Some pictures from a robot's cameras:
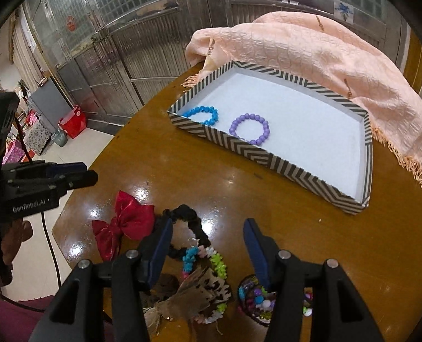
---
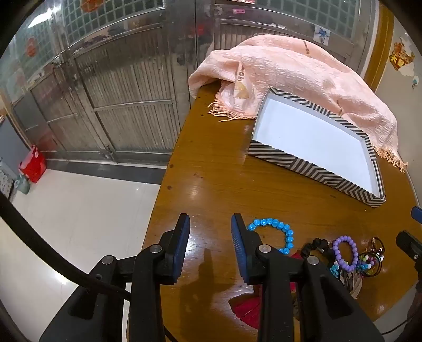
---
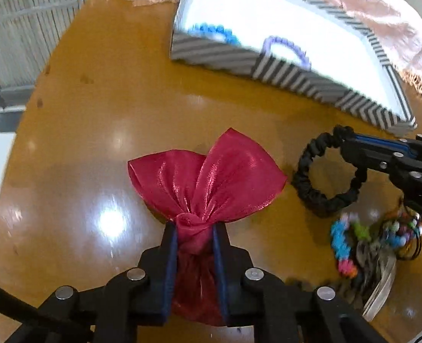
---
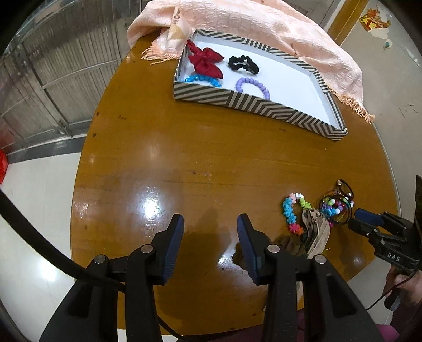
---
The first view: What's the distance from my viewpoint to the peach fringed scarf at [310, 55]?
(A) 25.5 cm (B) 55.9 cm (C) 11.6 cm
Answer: A
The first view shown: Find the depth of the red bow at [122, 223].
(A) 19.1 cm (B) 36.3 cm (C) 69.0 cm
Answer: A
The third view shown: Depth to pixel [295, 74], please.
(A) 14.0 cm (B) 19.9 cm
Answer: B
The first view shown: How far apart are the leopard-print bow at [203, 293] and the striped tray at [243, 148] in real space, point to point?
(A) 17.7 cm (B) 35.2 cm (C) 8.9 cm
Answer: A
